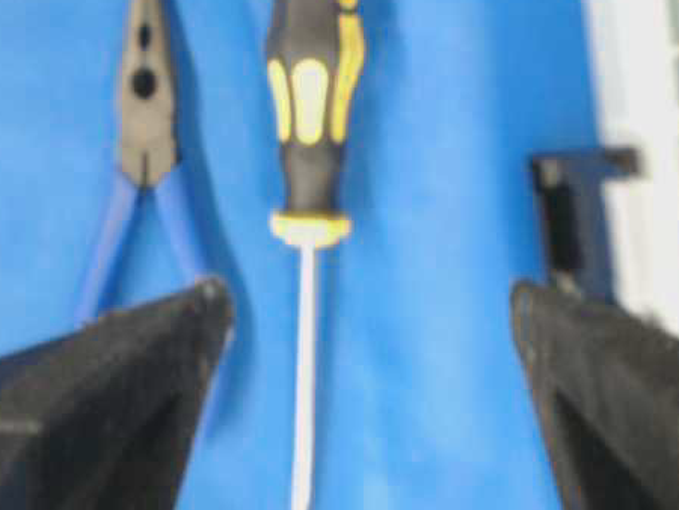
Next, the distance between the pliers at [142, 122] and the spot at pixel [275, 444]. Report lengths in cm.
Answer: 11.0
Next, the distance between the spot at pixel [59, 20] and the black-and-yellow-handled screwdriver at [310, 107]. Report lengths in cm.
Answer: 8.3
Next, the distance between the spot at pixel [113, 298] and the spot at pixel [92, 97]. Report lengths in cm.
Answer: 6.2
Next, the distance between the spot at pixel [269, 68] and the spot at pixel [89, 374]. Report lengths in cm.
Answer: 19.0
